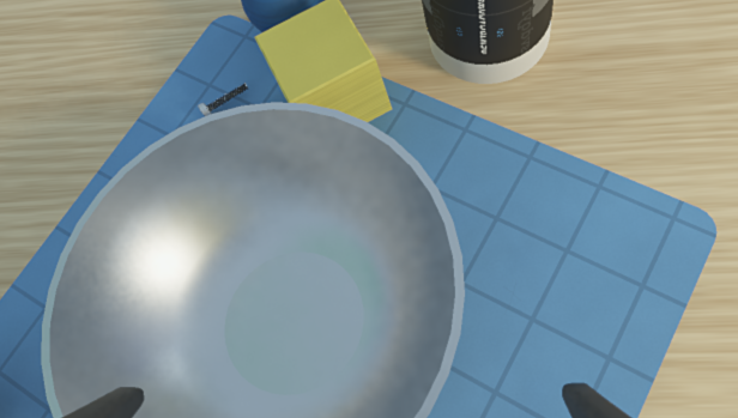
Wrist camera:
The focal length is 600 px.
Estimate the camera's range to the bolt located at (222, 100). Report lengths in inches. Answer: 11.7
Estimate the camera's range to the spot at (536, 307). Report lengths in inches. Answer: 9.1
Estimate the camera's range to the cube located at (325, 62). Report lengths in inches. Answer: 9.8
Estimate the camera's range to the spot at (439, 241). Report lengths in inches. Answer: 8.2
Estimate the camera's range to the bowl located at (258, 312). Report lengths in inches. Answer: 9.9
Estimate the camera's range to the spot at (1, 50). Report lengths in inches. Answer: 13.8
